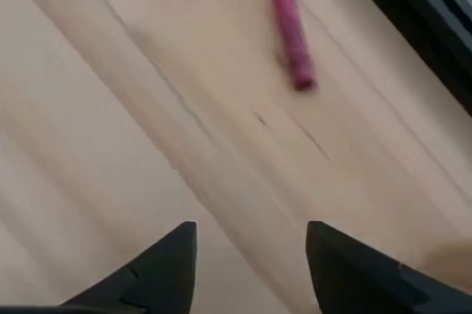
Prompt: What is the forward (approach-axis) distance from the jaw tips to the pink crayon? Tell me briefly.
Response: Roughly 2.2 inches ahead of the tips.

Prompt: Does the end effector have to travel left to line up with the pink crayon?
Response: no

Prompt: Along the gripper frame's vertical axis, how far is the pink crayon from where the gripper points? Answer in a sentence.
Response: Go 1.9 inches up.

